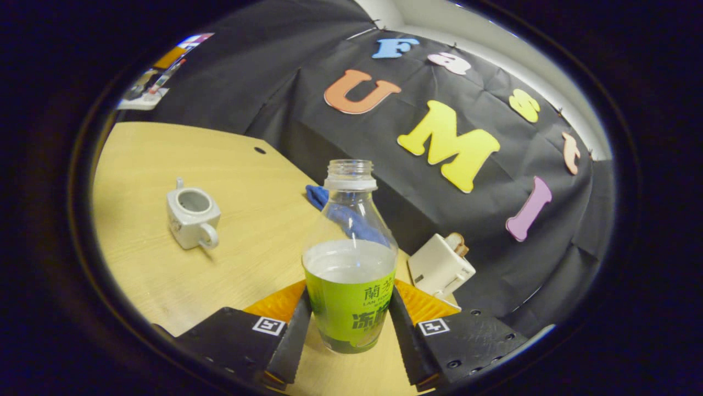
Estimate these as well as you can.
Q: So how far is the point at (368,118) from the point at (425,275)? (Unit: cm) Format: JSON
A: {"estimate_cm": 72.0}
Q: Calculate the distance from the point at (444,144) to the point at (297,130). (Unit: cm) Format: JSON
A: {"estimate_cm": 68.3}
Q: Identify the one closer to the camera: the point at (291,192) or the point at (233,254). Format: JSON
A: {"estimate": "point at (233,254)"}
Q: In this picture, how far from the camera is the point at (444,144)? (Unit: cm) Format: JSON
A: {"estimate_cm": 61.4}
Q: The point at (297,130) vs the point at (230,173), which is nearer the lens? Format: JSON
A: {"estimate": "point at (230,173)"}
Q: Tell me the distance from the viewpoint to the point at (425,275). (Unit: cm) Format: JSON
A: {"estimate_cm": 43.2}
